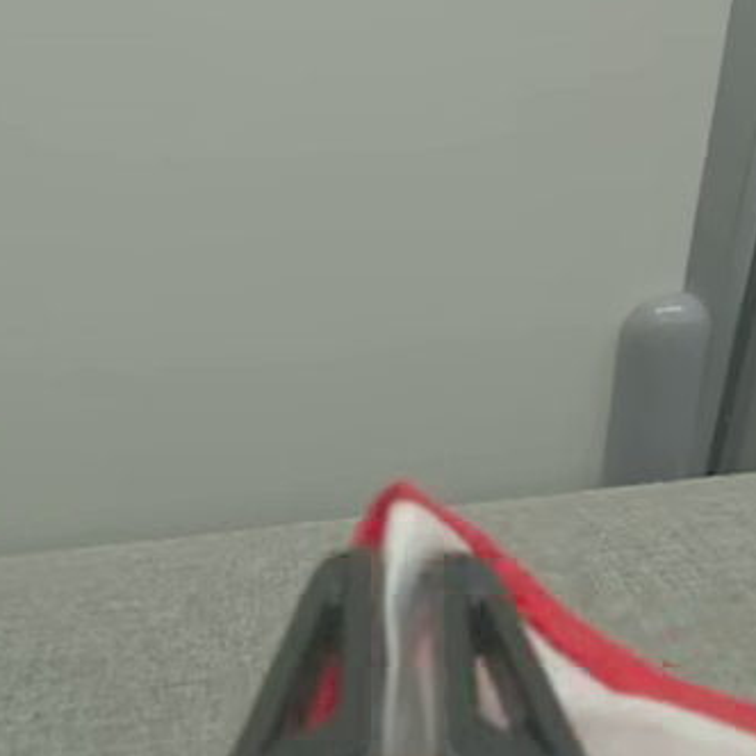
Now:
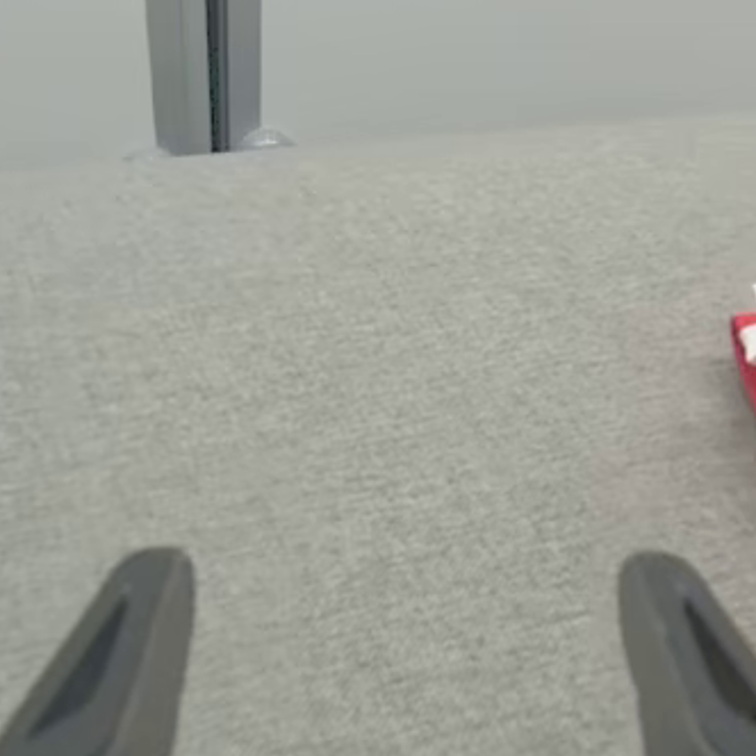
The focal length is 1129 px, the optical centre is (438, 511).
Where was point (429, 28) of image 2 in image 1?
out of view
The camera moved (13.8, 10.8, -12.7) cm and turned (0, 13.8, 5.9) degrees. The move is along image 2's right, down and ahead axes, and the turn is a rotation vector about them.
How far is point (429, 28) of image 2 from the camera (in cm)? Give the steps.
Same point in image 1: out of view, so can't triangulate
Depth by eye ≈ 63.8 cm
